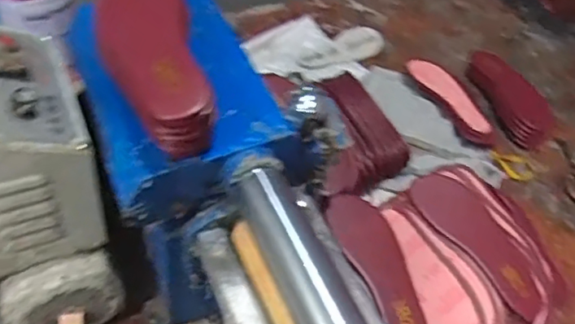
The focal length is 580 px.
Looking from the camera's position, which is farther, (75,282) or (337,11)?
(337,11)

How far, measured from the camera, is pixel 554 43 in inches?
53.50

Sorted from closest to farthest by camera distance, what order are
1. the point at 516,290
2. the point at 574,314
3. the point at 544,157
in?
the point at 516,290 < the point at 574,314 < the point at 544,157

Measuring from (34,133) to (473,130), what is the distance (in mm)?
804

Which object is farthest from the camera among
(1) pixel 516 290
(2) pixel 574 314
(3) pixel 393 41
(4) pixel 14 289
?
(3) pixel 393 41

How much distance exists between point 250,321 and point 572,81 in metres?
1.056

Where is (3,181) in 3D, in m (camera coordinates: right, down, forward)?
(-0.264, 0.018, 0.532)

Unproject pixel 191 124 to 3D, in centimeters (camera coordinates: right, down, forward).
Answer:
(-8.4, -3.2, 50.2)

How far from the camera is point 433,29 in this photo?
137.4cm

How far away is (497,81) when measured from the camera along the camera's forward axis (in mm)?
1200

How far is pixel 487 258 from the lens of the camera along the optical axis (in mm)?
762

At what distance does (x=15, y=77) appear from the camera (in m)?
0.564

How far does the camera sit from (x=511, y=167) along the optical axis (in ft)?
3.498

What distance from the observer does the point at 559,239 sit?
0.975 meters

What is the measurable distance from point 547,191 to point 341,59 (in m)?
0.479

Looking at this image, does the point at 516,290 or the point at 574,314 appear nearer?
the point at 516,290

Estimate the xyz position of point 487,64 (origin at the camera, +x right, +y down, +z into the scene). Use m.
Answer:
(0.419, -0.204, 1.215)

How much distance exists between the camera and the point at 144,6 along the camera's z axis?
561 mm

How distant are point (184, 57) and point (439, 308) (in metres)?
0.464

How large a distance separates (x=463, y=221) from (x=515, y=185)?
31.6cm

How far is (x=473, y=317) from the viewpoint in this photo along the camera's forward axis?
2.406 ft

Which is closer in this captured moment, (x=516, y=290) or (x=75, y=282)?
(x=75, y=282)

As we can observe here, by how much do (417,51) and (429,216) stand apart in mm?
634
